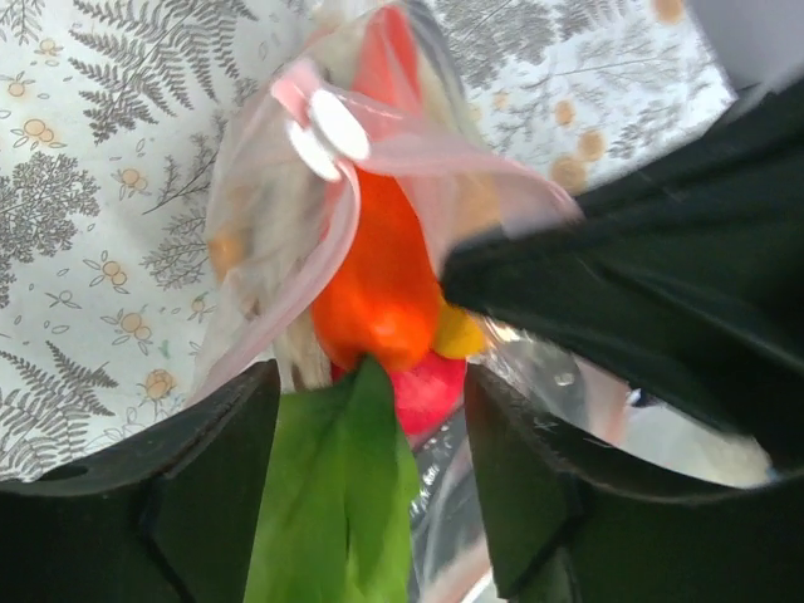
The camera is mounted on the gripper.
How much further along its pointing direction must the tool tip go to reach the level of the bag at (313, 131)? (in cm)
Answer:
roughly 2.5 cm
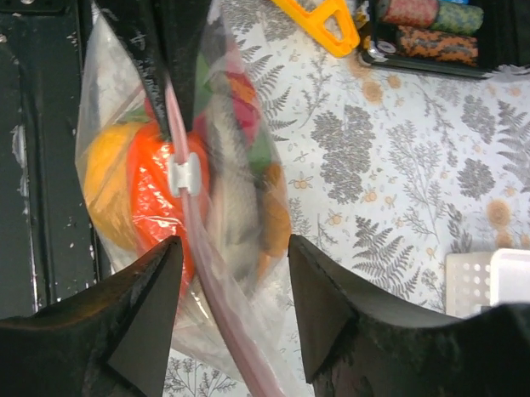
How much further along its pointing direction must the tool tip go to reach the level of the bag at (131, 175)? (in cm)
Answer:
roughly 4.9 cm
